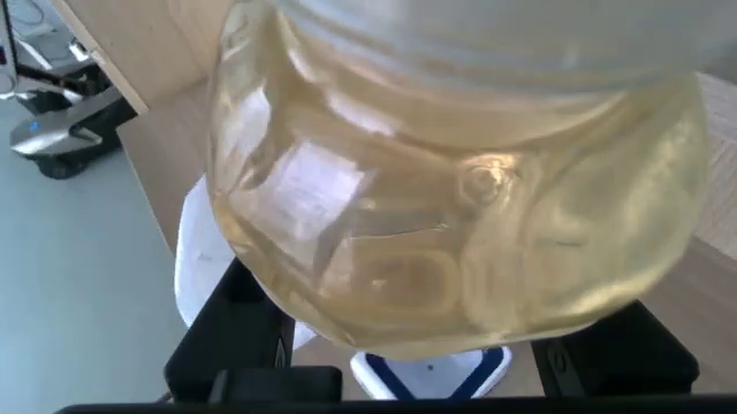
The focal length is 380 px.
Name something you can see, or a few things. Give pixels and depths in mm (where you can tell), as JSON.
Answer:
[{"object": "scanner", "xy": [432, 370], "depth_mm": 307}, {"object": "bottle", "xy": [462, 197]}]

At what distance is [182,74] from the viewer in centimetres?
68.5

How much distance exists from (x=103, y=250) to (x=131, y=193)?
0.867ft

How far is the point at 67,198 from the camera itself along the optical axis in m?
1.57

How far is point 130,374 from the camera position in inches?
43.67

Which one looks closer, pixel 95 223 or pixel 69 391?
pixel 69 391

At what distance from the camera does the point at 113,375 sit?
43.78 inches

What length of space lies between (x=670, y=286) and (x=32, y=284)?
1795mm

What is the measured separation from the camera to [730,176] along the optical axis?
1.097ft

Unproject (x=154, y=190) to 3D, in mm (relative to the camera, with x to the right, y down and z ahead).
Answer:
(-319, -23, 565)

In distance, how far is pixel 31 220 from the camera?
4.987 ft

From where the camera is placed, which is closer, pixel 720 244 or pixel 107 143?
pixel 720 244

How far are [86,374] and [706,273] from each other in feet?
4.82

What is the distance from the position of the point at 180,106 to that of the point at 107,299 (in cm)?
93.3

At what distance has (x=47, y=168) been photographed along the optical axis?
1554 millimetres

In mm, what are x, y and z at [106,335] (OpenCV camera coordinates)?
(-831, 415, 1193)

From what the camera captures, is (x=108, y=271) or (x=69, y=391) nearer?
(x=69, y=391)

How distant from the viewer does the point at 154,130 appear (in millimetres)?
657
